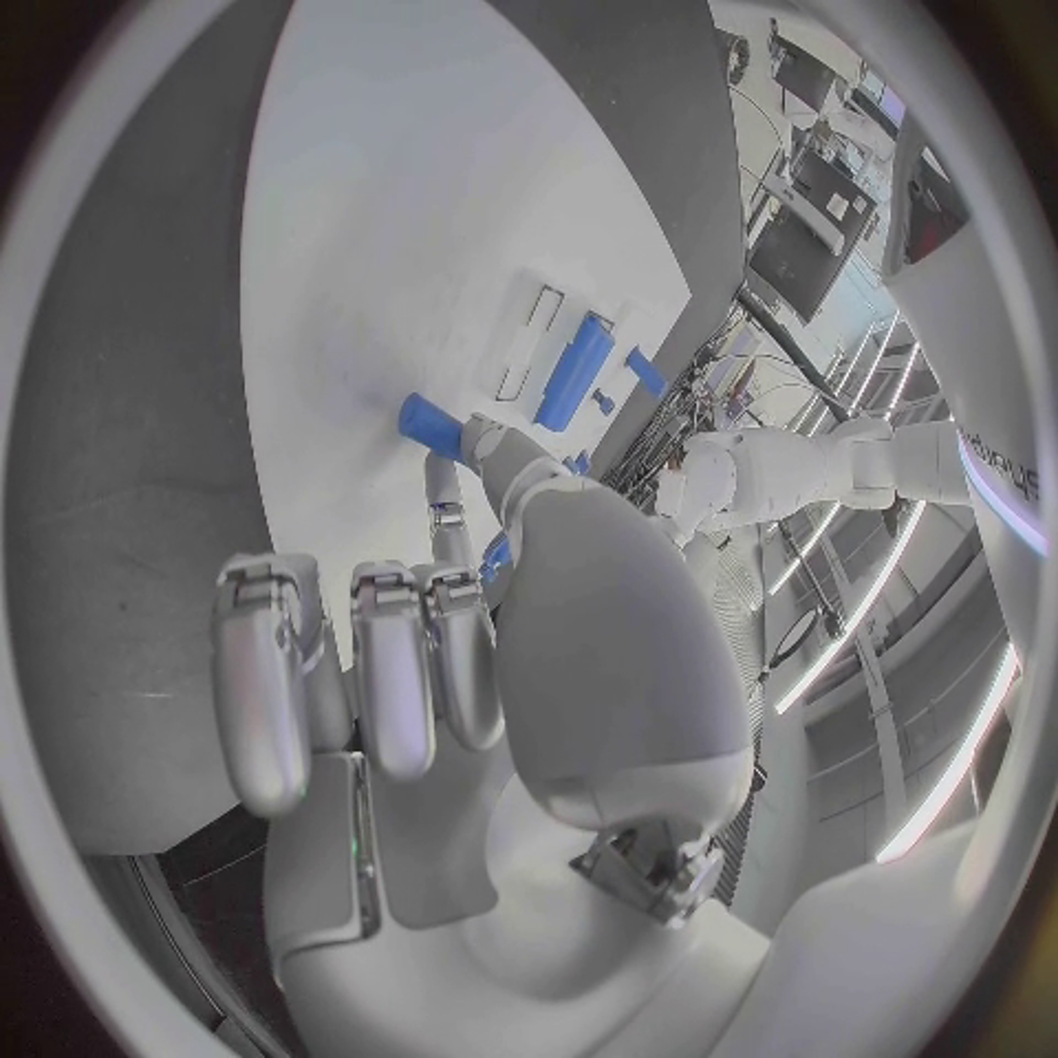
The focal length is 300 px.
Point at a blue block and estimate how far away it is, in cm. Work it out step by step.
Pixel: (578, 364)
Opposite edges: (545, 427), (601, 325)
Size in pixels = sqrt((601 - 545)^2 + (427 - 325)^2) = 116 px
Real size: about 6.3 cm
Distance = focal length * real size / size in pixels = 300 * 6.3 / 116 = 16.3 cm
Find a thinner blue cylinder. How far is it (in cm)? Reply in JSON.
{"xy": [419, 419], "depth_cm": 12.1}
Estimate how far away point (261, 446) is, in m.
0.084
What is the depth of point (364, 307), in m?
0.083
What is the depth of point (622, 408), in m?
0.388
